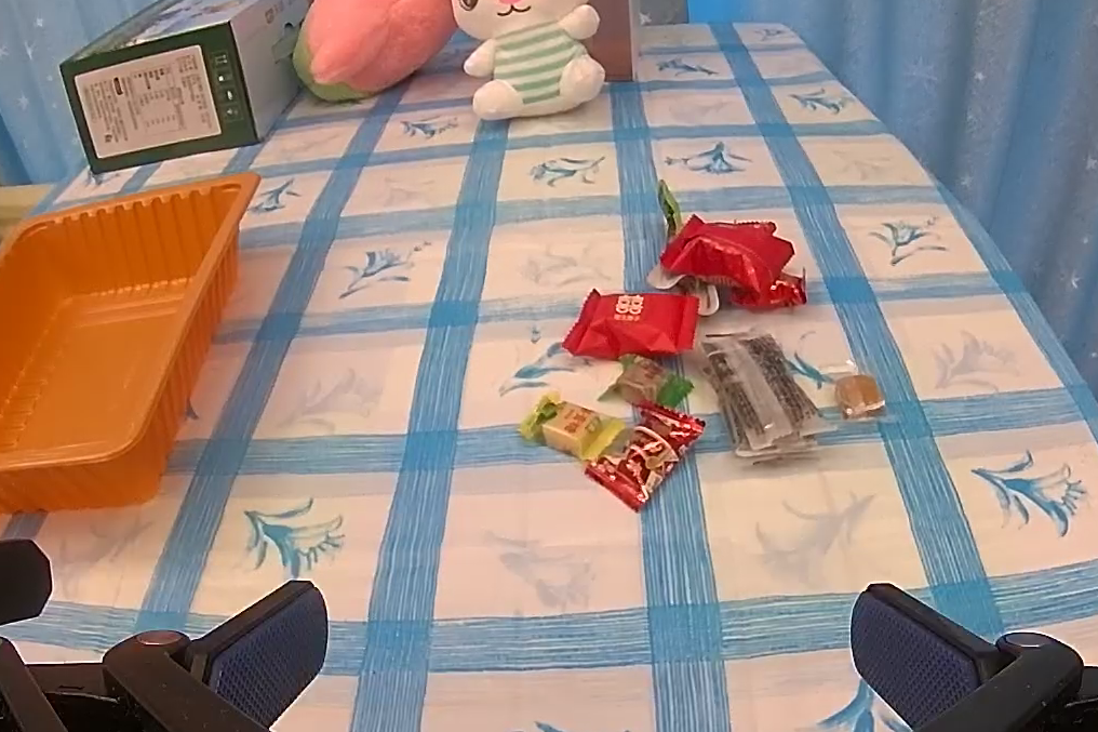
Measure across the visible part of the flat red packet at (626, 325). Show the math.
Actual size ≈ 6.7 cm
Edge pixels: (572, 325), (696, 327)
Size in pixels = √((696 − 572)² + (327 − 325)²) = 124 px
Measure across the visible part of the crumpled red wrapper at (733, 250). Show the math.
Actual size ≈ 6.5 cm
Edge pixels: (675, 236), (785, 264)
Size in pixels = √((785 − 675)² + (264 − 236)²) = 114 px
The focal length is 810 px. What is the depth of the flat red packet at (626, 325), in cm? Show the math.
Distance from the camera = focal length × actual size / size in pixels = 810 × 6.7 / 124 = 43.8 cm
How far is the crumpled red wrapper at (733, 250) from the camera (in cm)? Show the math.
Distance from the camera = focal length × actual size / size in pixels = 810 × 6.5 / 114 = 46.2 cm
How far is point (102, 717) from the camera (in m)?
0.074
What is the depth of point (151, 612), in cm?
33.3
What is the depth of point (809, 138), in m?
0.618
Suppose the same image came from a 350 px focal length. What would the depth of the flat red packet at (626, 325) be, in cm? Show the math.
Distance from the camera = focal length × actual size / size in pixels = 350 × 6.7 / 124 = 18.9 cm
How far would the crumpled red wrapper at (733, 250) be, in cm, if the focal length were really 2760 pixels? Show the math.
Distance from the camera = focal length × actual size / size in pixels = 2760 × 6.5 / 114 = 157.4 cm
